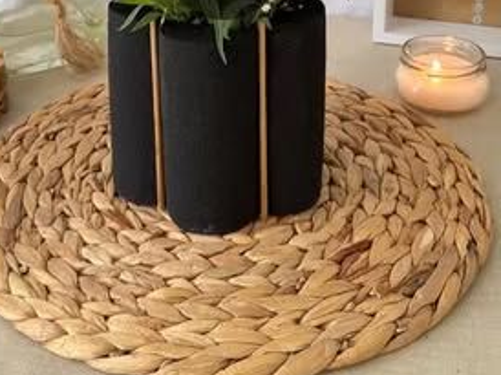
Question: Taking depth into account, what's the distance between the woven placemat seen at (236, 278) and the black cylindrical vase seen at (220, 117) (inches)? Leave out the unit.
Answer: 3.9

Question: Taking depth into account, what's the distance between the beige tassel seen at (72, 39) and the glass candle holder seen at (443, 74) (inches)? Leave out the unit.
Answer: 11.9

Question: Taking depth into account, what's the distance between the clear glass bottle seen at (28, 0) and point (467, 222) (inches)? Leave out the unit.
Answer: 17.7

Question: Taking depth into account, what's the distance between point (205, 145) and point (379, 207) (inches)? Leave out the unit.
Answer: 5.0

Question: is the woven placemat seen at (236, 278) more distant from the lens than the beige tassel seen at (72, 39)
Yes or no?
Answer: No

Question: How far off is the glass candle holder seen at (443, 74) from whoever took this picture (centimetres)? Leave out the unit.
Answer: 116.1

